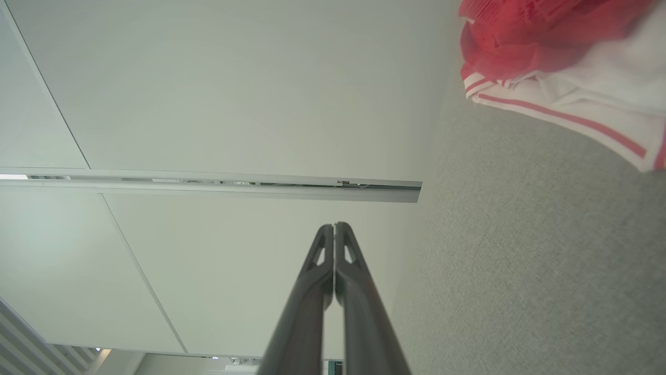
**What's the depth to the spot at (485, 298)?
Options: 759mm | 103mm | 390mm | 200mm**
200mm

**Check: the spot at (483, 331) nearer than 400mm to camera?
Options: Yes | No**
Yes

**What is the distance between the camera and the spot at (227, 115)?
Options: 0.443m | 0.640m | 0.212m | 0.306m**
0.640m

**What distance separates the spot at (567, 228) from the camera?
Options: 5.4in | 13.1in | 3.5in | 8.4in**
5.4in

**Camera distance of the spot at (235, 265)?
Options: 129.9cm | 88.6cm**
88.6cm

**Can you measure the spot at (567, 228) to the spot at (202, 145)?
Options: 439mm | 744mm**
744mm

